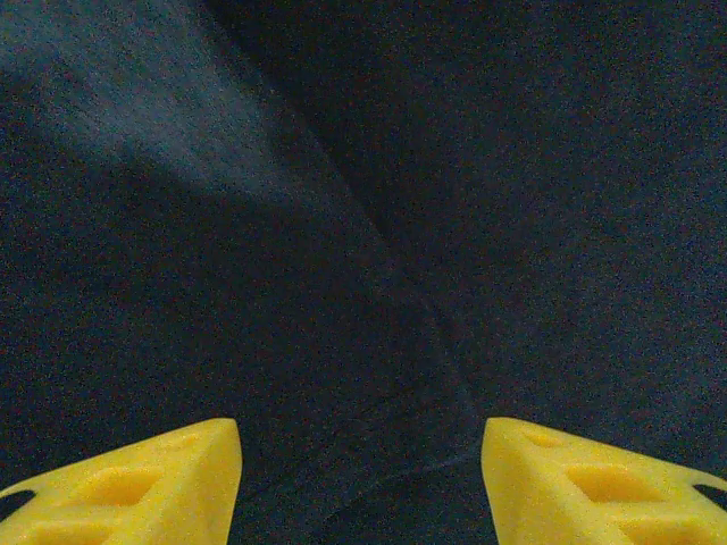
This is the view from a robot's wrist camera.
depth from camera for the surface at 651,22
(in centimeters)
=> 11.5 cm
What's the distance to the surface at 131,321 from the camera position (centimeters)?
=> 12.1 cm
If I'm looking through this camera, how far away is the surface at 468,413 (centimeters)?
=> 13.9 cm
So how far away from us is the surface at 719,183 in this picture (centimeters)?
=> 12.8 cm
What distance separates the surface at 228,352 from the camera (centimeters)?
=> 12.5 cm
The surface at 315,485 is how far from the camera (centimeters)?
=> 14.0 cm
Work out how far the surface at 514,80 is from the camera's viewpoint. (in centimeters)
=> 11.4 cm
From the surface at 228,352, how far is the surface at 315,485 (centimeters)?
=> 5.2 cm
